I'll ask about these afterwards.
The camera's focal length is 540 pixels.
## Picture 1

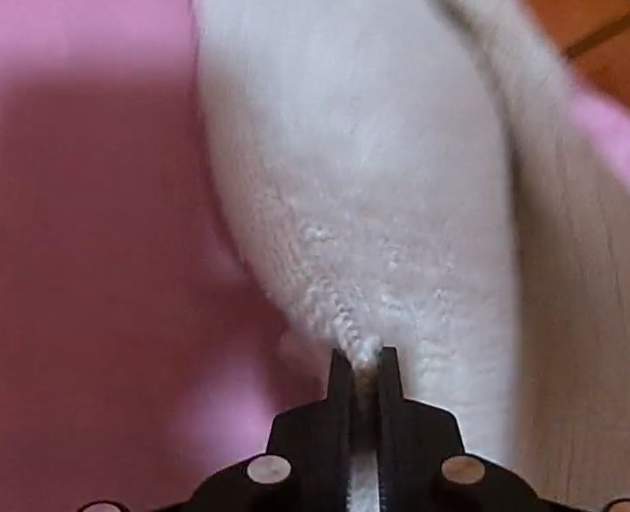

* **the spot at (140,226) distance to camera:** 0.146 m
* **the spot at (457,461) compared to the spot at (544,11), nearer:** the spot at (457,461)
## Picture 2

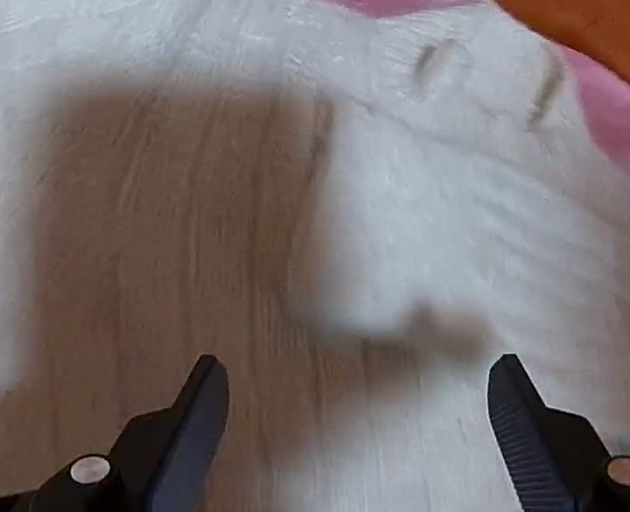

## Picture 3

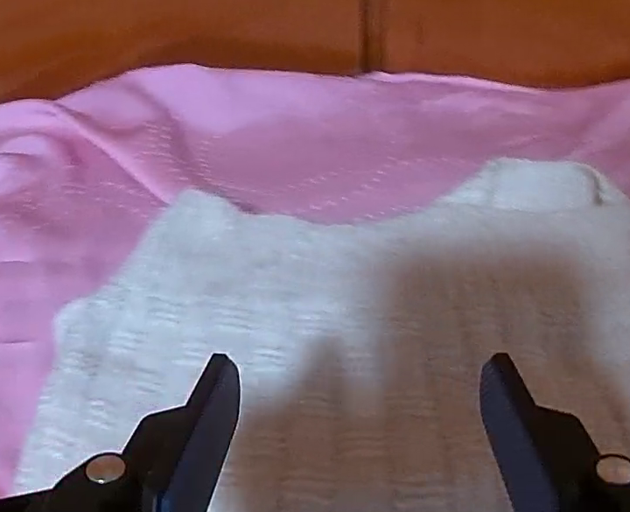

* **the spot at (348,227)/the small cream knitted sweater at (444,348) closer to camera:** the small cream knitted sweater at (444,348)
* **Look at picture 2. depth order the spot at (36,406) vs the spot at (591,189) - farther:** the spot at (591,189)
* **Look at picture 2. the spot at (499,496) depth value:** 0.166 m
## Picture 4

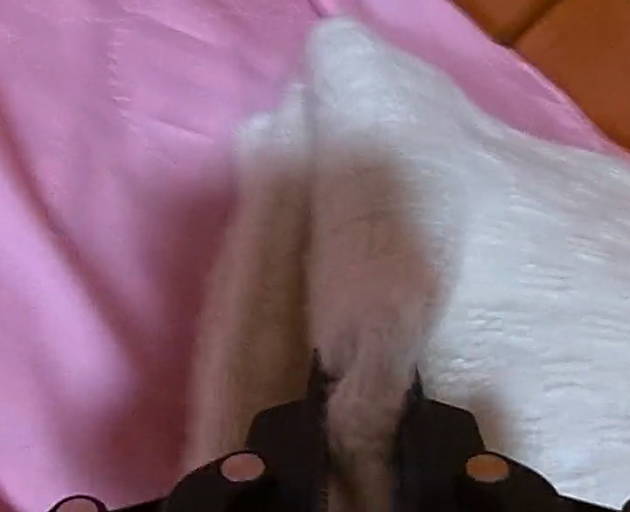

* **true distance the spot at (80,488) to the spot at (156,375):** 0.046 m
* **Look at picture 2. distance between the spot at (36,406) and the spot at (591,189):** 0.270 m
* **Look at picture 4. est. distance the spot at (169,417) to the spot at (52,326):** 0.048 m
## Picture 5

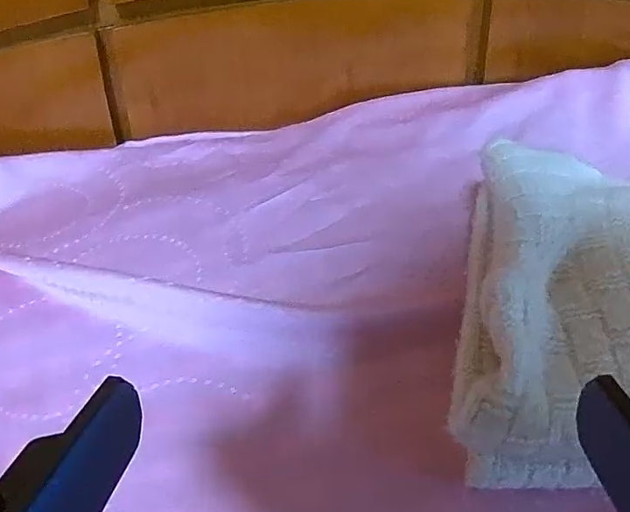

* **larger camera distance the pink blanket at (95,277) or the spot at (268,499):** the pink blanket at (95,277)
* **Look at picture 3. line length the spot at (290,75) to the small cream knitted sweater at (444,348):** 0.267 m
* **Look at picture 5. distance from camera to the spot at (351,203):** 0.402 m
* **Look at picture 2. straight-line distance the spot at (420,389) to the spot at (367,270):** 0.042 m
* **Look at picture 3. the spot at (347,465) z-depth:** 0.170 m
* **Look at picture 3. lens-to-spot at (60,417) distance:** 0.192 m
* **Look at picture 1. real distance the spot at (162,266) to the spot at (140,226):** 0.013 m
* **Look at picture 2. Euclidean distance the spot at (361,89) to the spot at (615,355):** 0.163 m
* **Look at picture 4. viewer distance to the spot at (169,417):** 0.165 m
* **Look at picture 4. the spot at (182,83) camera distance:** 0.229 m
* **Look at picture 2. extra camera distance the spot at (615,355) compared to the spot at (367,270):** 0.050 m
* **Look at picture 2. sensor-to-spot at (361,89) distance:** 0.199 m
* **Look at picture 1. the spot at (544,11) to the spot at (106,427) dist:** 0.614 m
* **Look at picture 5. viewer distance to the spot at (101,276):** 0.318 m
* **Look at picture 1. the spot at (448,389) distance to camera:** 0.152 m
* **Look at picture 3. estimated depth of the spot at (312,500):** 0.161 m
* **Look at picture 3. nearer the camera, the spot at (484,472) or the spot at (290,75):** the spot at (484,472)
